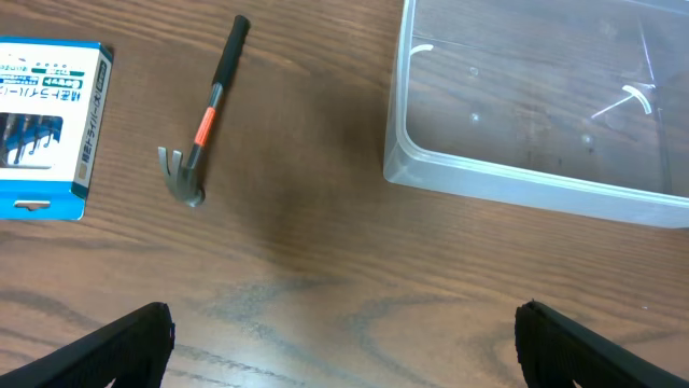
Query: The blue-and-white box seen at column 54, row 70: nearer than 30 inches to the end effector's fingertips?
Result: yes
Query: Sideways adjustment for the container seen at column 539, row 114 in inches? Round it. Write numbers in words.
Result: eight inches right
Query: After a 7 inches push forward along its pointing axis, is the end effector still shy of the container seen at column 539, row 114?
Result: yes
